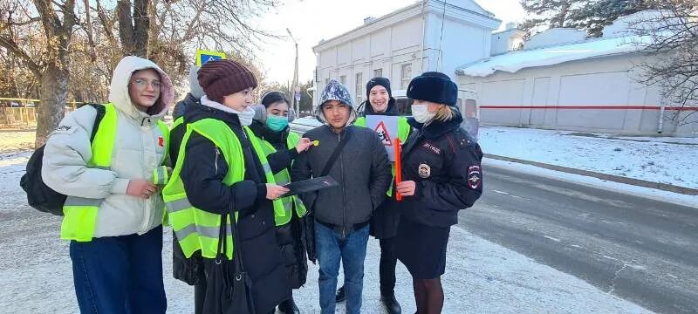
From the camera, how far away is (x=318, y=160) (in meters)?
2.34

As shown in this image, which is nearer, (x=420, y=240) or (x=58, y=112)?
(x=420, y=240)

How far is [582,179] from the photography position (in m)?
8.91

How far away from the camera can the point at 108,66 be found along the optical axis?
11.0 metres

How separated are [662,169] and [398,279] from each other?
31.3ft

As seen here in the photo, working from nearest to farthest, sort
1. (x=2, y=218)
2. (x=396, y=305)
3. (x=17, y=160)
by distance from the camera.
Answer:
(x=396, y=305), (x=2, y=218), (x=17, y=160)

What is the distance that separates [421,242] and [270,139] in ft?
4.22

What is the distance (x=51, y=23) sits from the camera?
9.23m

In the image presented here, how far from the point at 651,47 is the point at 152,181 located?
14120mm

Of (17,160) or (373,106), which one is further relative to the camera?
(17,160)

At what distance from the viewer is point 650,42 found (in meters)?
13.1

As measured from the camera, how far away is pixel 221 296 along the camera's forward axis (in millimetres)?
1761

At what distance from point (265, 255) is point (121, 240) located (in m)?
0.83

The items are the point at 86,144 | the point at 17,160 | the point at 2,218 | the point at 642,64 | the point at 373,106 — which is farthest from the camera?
the point at 642,64

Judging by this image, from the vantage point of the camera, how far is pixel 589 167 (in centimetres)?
998

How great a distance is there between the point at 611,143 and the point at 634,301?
36.9ft

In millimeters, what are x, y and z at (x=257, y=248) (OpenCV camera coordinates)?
(-487, 487, 1864)

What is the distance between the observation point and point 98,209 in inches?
72.3

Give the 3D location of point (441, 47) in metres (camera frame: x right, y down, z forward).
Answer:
(5.77, -6.79, 21.66)

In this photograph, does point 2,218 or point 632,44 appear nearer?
point 2,218

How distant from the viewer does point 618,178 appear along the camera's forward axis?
346 inches

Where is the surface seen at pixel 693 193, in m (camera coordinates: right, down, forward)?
(7.41, 0.78, 7.51)

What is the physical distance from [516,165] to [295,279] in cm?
1037
